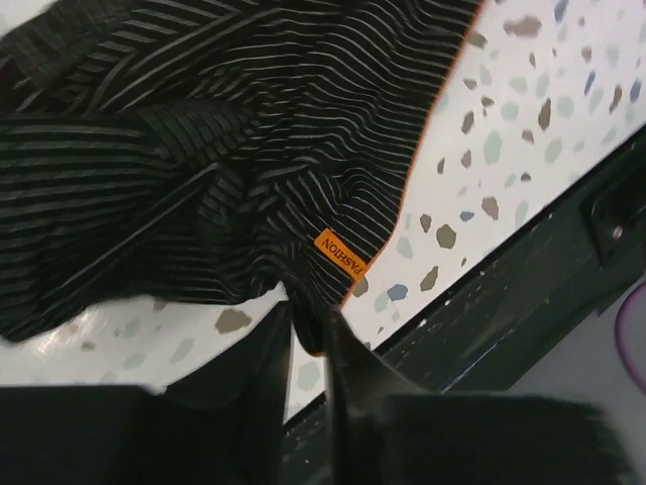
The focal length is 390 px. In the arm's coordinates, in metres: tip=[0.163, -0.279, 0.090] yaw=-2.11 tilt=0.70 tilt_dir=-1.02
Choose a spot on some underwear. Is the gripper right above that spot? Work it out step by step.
Underwear: at (203, 151)
Going straight down, the gripper lands at: (278, 277)
Offset right in the image: about -0.029 m
Offset up in the image: about 0.058 m
Image right, in the arm's axes = (cos(yaw), sin(yaw)) = (cos(-2.11), sin(-2.11)) = (-0.513, -0.858)
Image up, in the arm's axes = (-sin(yaw), cos(yaw)) = (0.858, -0.513)
Move = offset right * image right + offset up * image up = -0.029 * (-0.513, -0.858) + 0.058 * (0.858, -0.513) = (0.065, -0.005) m
Target = tip + move = (0.163, -0.279) + (0.065, -0.005) = (0.228, -0.284) m
Distance to move = sqrt(0.065^2 + (-0.005)^2) = 0.065 m
Lined up (within 0.02 m)? 0.065 >= 0.02, so no
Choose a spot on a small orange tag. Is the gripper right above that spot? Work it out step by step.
Small orange tag: at (328, 243)
Going straight down, the gripper lands at: (278, 277)
Offset right in the image: about 0.026 m
Offset up in the image: about 0.015 m
Image right, in the arm's axes = (cos(yaw), sin(yaw)) = (cos(-2.11), sin(-2.11)) = (-0.513, -0.858)
Image up, in the arm's axes = (-sin(yaw), cos(yaw)) = (0.858, -0.513)
Move = offset right * image right + offset up * image up = 0.026 * (-0.513, -0.858) + 0.015 * (0.858, -0.513) = (0.000, -0.030) m
Target = tip + move = (0.163, -0.279) + (0.000, -0.030) = (0.163, -0.309) m
Distance to move = sqrt(0.000^2 + (-0.030)^2) = 0.030 m
Lined up (within 0.02 m)? 0.030 >= 0.02, so no
